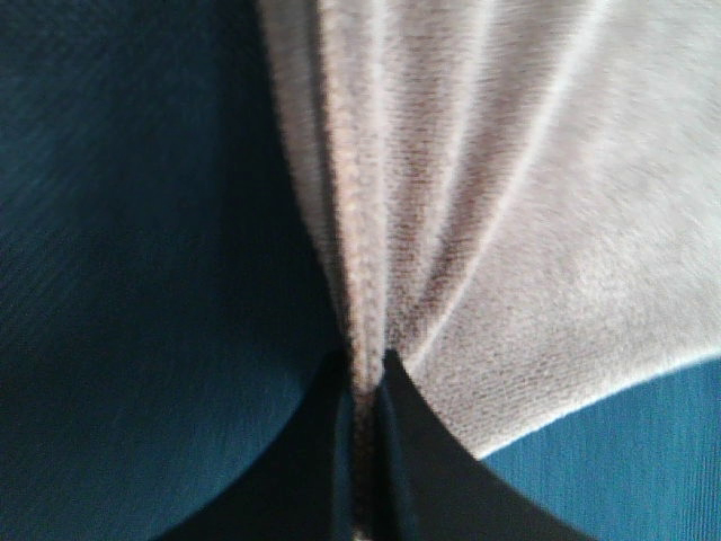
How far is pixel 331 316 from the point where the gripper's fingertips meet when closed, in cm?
1.7

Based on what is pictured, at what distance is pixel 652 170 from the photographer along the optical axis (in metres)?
0.158

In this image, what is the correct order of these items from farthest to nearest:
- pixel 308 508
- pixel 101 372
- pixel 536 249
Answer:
pixel 536 249 > pixel 101 372 > pixel 308 508

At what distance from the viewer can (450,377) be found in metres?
0.139

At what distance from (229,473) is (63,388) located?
3.8 cm

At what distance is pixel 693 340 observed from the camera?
16.8cm

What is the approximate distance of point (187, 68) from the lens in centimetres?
10.3

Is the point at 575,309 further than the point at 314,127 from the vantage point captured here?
Yes

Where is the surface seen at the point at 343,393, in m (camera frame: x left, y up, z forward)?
(0.003, -0.026, 0.096)

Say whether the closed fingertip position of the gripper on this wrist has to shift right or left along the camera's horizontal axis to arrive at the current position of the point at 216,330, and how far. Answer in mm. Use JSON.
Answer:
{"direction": "left", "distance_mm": 28}

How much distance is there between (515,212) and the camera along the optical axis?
0.465 feet

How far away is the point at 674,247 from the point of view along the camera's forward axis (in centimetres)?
16.3

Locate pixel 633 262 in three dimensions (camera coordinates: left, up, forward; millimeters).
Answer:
(-78, -5, 159)

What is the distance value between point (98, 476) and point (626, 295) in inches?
5.46

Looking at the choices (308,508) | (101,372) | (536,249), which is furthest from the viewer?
(536,249)

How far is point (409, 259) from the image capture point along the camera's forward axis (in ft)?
0.416

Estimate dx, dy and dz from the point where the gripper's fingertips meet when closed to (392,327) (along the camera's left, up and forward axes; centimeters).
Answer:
(-0.8, 1.3, 0.5)

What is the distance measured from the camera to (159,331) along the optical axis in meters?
0.108

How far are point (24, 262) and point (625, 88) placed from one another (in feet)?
0.483

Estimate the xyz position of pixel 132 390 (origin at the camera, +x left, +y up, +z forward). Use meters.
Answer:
(0.043, -0.028, 0.107)

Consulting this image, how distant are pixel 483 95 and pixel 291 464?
0.094 m

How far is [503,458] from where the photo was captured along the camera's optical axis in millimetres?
150

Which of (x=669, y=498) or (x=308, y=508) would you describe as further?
(x=669, y=498)

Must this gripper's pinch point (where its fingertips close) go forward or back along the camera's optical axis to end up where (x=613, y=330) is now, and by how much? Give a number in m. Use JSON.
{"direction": "forward", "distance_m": 0.036}

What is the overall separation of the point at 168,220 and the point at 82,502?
5.6cm

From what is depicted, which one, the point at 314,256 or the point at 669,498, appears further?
the point at 669,498

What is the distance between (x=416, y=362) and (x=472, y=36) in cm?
7.6
